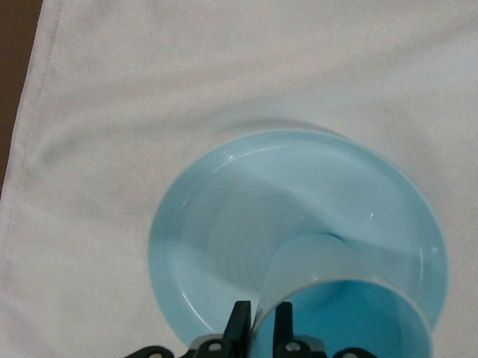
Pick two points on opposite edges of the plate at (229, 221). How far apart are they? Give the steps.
True size ~ 18.6 cm
Opposite edges: (149, 243), (436, 224)
Size in pixels = sqrt((436 - 149)**2 + (243 - 224)**2) = 288 px
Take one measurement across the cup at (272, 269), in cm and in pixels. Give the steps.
True size ~ 19.8 cm
Opposite edges: (152, 290), (442, 241)
Size in pixels = sqrt((442 - 152)**2 + (290 - 241)**2) = 294 px
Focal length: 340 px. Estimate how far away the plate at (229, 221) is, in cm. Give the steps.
Distance from the camera = focal length * true size / size in pixels = 340 * 18.6 / 288 = 22.0 cm
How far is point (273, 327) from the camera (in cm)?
15.9
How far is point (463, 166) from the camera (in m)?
0.192
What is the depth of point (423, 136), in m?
0.190
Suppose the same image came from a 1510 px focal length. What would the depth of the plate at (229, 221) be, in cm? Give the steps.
Distance from the camera = focal length * true size / size in pixels = 1510 * 18.6 / 288 = 97.5 cm
